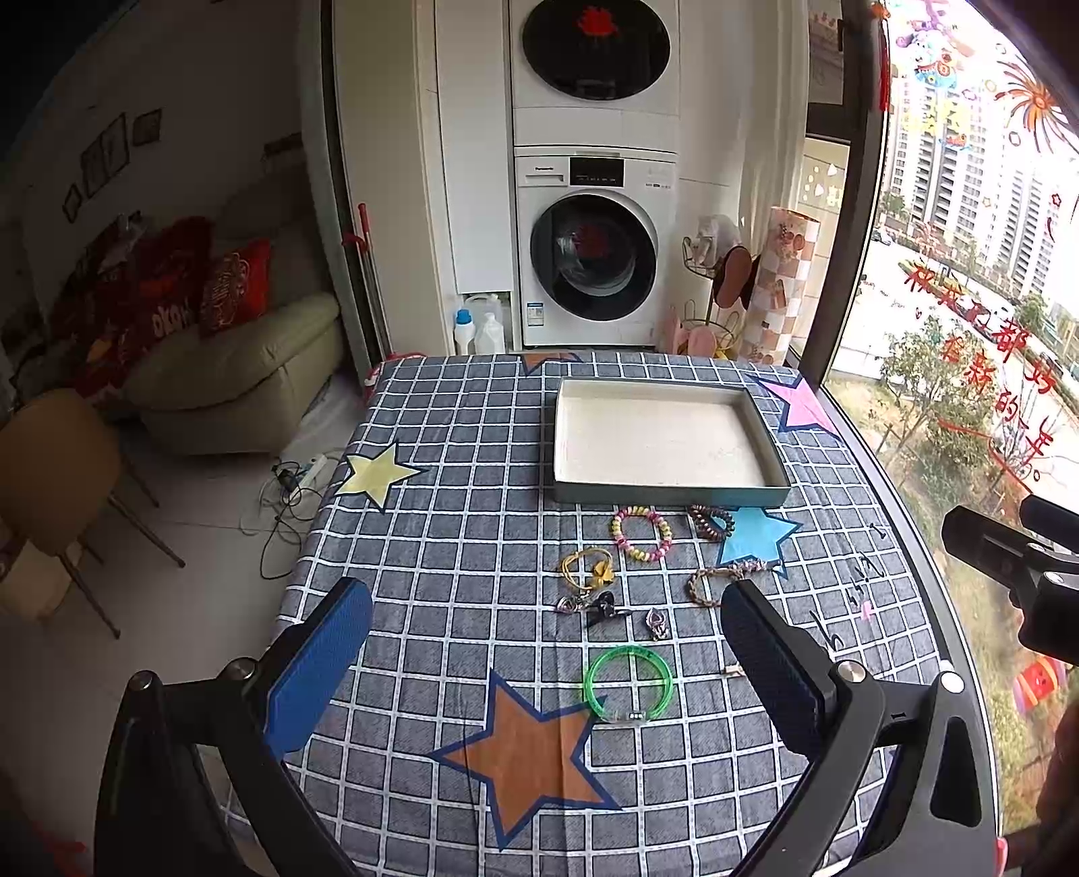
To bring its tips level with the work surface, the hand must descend 10in.
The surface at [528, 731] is 0in above the work surface.
